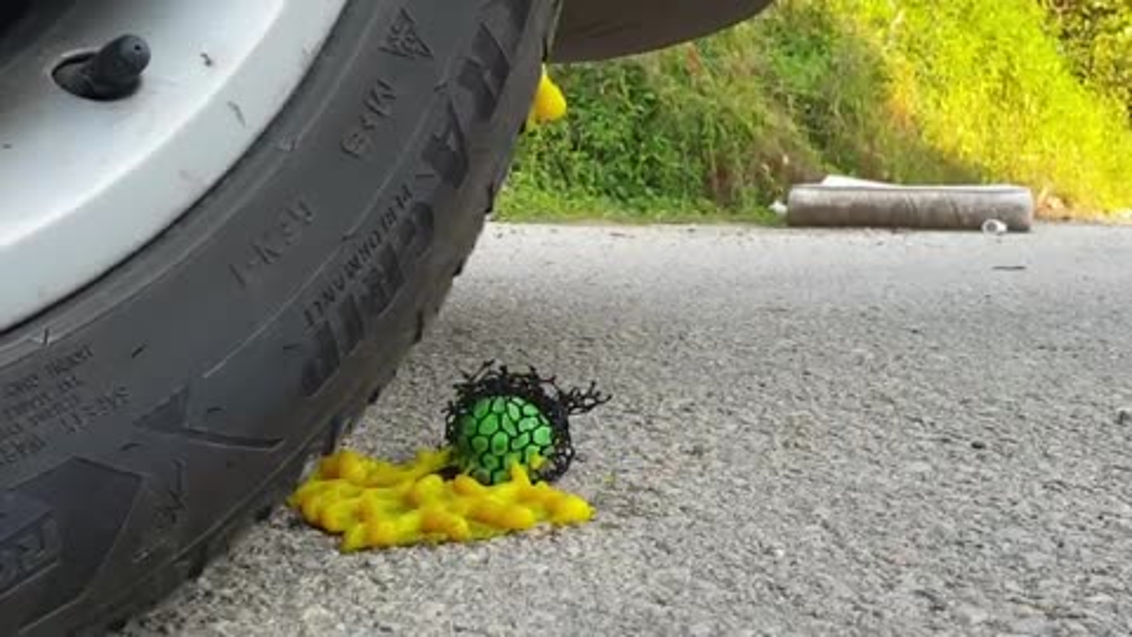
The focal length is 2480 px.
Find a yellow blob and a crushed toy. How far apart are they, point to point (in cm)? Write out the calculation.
Yellow blob: at (425, 503), depth ≈ 106.2 cm
Crushed toy: at (461, 470), depth ≈ 112.0 cm
Offset in the image plane ≈ 1.7 cm
Depth offset = 112.0 − 106.2 = 5.8 cm
Total distance = √(offset in the image plane² + depth offset²) = √(1.7² + 5.8²) = 6.0 cm
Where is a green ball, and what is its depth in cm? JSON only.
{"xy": [501, 437], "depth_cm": 111.0}
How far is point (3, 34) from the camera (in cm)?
88.2
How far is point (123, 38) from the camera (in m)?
0.843
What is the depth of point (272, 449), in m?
0.851
